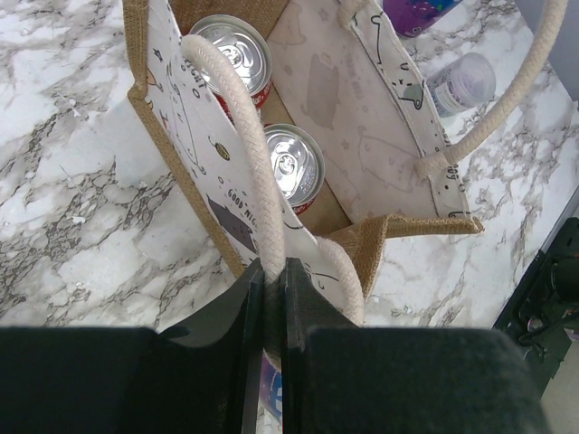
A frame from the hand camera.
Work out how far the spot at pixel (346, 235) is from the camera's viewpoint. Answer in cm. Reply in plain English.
The distance between the lens and the spot at pixel (346, 235) is 24.2 centimeters.

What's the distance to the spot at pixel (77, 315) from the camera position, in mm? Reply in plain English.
The estimated depth of the spot at pixel (77, 315) from the camera is 270 millimeters.

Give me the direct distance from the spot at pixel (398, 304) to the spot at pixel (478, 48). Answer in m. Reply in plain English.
The spot at pixel (478, 48) lies at a distance from the spot at pixel (398, 304) of about 0.372 meters.

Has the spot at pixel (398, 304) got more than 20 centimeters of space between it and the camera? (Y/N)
Y

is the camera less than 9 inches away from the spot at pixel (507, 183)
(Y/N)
N

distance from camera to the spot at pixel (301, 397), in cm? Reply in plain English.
The estimated depth of the spot at pixel (301, 397) from the camera is 3.0 centimeters.

